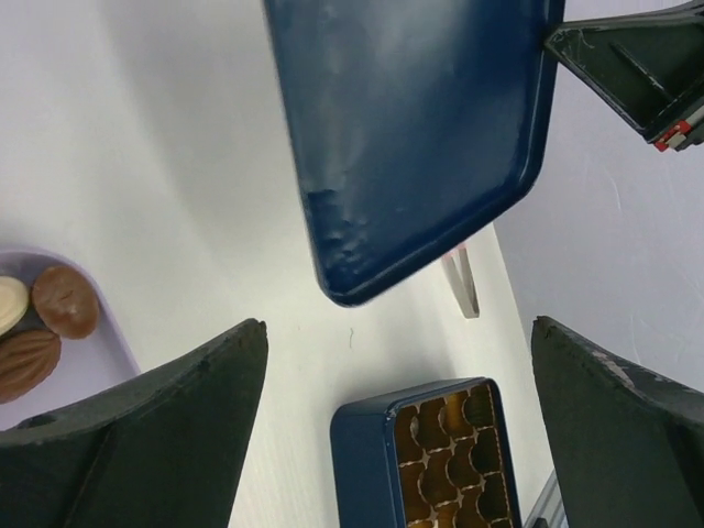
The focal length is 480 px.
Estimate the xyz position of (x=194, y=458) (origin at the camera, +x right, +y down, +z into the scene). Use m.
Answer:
(-0.032, 0.039, 0.100)

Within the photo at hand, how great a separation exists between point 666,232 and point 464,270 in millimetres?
310

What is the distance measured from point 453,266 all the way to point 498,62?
1.116ft

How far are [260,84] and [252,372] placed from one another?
12.32 inches

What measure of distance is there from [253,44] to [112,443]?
385 mm

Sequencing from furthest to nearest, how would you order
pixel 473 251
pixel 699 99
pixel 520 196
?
1. pixel 473 251
2. pixel 520 196
3. pixel 699 99

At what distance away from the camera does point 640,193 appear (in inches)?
25.16

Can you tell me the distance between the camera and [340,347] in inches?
15.54

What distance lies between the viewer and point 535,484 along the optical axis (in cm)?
61.1

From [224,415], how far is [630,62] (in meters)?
0.277

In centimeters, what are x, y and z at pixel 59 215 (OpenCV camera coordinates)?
(-15.0, -2.5, 26.2)

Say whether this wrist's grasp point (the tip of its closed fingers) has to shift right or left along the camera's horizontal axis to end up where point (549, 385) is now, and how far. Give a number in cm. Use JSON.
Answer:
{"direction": "right", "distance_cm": 3.8}

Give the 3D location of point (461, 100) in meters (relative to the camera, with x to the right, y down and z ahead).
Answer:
(0.058, -0.086, 0.244)

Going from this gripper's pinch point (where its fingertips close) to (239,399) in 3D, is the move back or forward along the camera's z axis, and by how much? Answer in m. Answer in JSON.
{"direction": "back", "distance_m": 0.023}

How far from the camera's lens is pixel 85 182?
27.5 centimetres

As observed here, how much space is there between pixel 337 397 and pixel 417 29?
27.4 centimetres

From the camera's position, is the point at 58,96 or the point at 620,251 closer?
the point at 58,96

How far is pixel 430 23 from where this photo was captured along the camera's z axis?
213 mm

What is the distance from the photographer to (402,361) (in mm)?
454

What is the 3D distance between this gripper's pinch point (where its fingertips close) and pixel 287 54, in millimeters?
104

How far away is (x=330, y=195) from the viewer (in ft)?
0.692

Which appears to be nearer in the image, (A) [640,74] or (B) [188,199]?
(A) [640,74]

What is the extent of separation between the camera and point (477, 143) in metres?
0.266

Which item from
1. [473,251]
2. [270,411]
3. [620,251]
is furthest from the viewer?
[620,251]

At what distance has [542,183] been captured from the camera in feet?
2.366

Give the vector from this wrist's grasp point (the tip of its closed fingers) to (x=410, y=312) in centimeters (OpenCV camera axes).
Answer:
(4.6, 3.1, 33.4)
